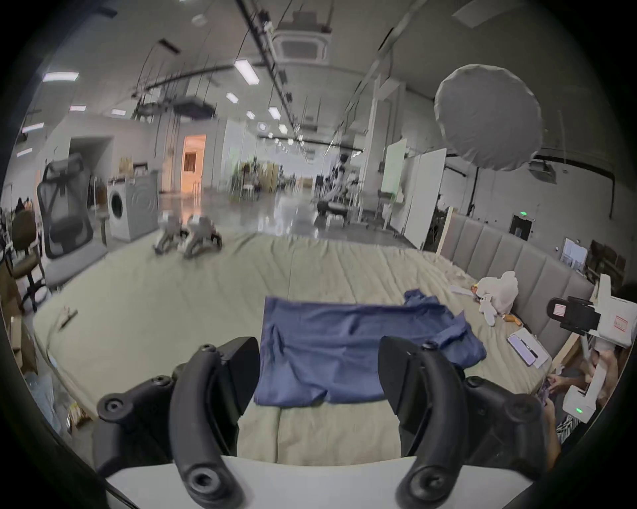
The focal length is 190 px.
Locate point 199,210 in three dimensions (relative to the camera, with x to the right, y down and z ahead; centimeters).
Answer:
(-272.1, -101.0, 364.8)

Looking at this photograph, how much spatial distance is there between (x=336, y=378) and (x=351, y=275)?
480mm

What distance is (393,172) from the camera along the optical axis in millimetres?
3785

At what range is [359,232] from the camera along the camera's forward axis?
3593 millimetres

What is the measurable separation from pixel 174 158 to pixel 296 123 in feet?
16.275

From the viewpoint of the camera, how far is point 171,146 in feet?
15.688

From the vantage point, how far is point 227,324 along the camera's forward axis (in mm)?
412

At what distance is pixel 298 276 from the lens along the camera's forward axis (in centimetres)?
69.1

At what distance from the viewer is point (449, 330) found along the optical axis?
480 millimetres

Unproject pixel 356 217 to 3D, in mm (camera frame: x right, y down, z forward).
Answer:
(930, -939, 4600)

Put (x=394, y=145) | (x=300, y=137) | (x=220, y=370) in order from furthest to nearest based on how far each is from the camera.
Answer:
(x=300, y=137) > (x=394, y=145) > (x=220, y=370)

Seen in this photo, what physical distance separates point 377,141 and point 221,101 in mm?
5967

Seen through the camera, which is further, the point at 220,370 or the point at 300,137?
the point at 300,137

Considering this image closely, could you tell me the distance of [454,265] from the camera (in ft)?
3.529

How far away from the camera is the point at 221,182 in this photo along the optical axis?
5893 millimetres

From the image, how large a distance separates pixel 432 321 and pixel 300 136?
25.610 ft

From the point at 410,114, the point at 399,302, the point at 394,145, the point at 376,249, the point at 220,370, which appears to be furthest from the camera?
the point at 410,114

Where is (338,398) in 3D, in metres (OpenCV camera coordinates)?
(0.036, 0.267, 0.284)

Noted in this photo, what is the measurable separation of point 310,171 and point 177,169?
5.235 meters

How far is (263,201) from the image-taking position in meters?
5.292

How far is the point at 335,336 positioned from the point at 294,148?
24.669 feet

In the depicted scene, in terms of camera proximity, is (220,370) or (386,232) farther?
(386,232)
